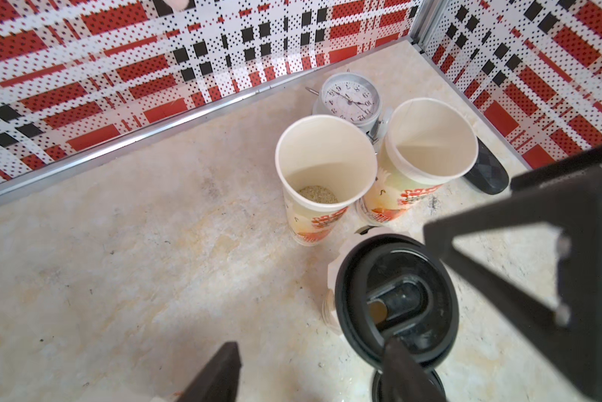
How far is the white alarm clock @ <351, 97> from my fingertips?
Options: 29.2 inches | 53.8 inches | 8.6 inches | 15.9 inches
15.9 inches
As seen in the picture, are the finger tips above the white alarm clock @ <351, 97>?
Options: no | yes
no
